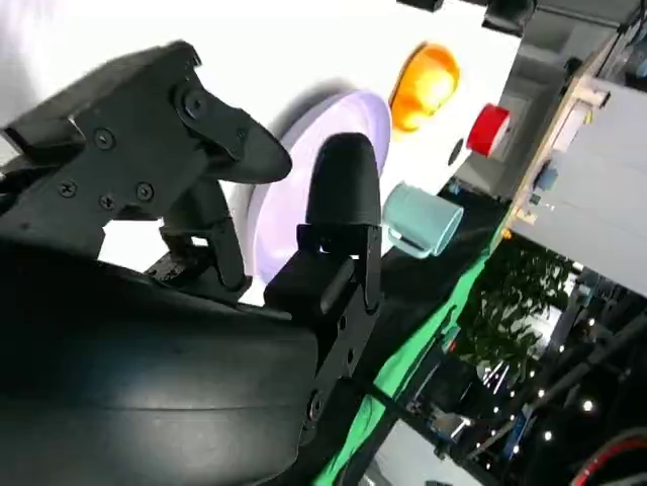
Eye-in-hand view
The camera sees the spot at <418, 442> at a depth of 164 centimeters.
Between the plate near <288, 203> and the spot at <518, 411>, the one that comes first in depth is the plate near <288, 203>.
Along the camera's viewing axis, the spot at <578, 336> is 478 centimeters out.
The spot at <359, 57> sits 33 centimeters from the camera.
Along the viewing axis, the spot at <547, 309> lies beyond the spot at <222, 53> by 409 centimeters.
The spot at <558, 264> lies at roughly 393 centimeters from the camera.
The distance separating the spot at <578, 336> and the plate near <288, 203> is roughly 555 centimeters.
